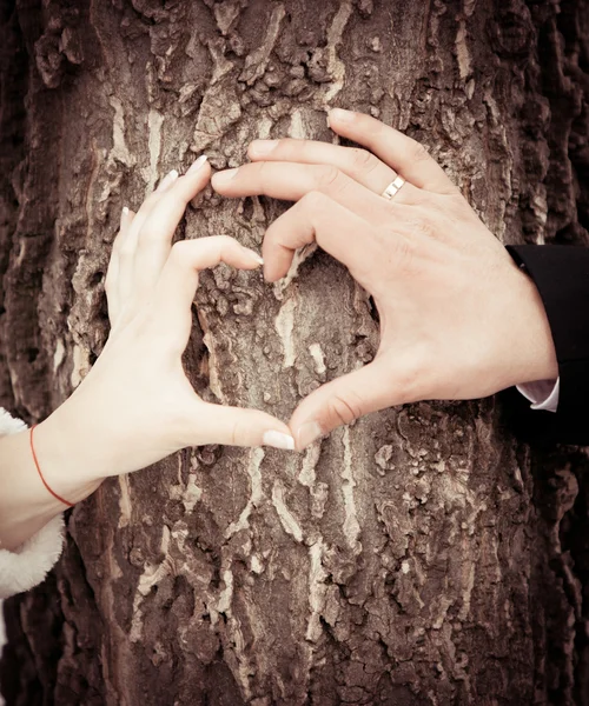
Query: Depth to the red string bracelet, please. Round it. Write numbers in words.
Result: Fifty centimetres
